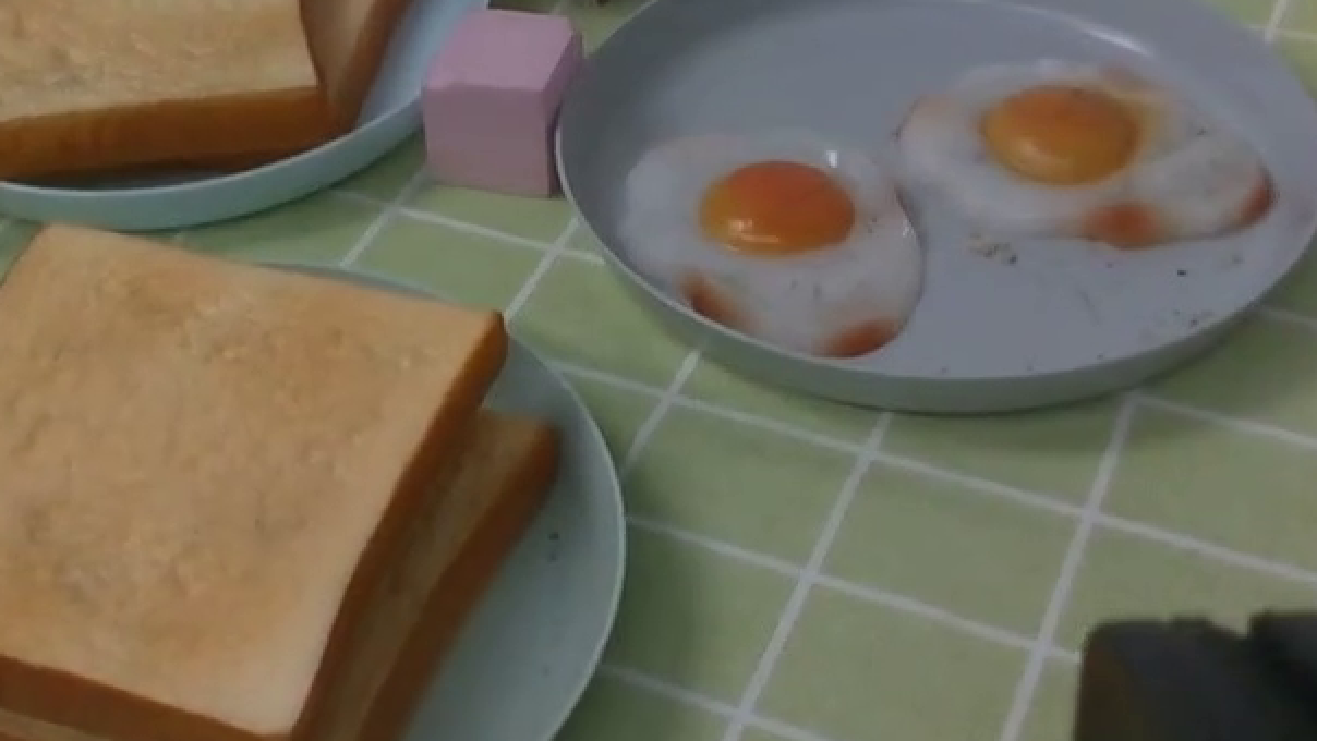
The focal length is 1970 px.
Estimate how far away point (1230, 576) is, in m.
0.41
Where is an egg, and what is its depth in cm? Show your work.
Position in the image: (766, 225)
Endpoints: (625, 182), (921, 285)
Apparent size = sqrt((921 - 625)^2 + (285 - 182)^2) = 313 px
Real size: about 8.1 cm
Depth = focal length * real size / apparent size = 1970 * 8.1 / 313 = 51.0 cm
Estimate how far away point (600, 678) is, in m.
0.40
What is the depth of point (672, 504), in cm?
43.5
